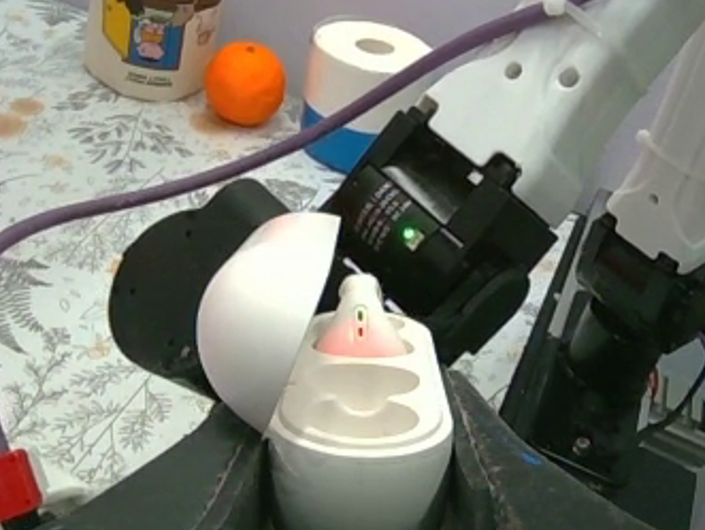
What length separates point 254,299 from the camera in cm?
11.6

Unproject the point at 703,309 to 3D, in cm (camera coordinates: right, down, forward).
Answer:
(22.1, 2.8, 51.9)

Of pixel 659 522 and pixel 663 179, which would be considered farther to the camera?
pixel 659 522

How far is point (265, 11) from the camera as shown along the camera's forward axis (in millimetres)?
887

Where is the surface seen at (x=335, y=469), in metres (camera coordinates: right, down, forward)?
(-0.002, 0.026, 0.105)

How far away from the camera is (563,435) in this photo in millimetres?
560

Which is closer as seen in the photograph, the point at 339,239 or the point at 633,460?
the point at 339,239

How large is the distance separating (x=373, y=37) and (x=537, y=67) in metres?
0.475

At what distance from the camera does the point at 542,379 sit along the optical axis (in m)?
0.603

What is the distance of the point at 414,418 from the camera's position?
0.108 meters

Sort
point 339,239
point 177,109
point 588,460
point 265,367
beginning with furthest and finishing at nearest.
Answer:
1. point 177,109
2. point 588,460
3. point 339,239
4. point 265,367

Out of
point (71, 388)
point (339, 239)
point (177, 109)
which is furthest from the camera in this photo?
point (177, 109)

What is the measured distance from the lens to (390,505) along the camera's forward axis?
0.107 metres

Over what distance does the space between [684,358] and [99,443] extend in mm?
453

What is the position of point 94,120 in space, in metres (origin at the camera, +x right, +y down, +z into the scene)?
(-0.229, -0.128, 0.750)

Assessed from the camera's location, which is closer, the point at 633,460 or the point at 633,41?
the point at 633,41

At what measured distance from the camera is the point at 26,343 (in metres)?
0.522

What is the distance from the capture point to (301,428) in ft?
0.357

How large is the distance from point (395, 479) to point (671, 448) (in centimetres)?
52.7

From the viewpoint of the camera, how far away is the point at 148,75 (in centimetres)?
77.9

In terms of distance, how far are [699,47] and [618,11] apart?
145mm

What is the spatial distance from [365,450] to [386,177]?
9.25 inches

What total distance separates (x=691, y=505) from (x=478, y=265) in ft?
1.058
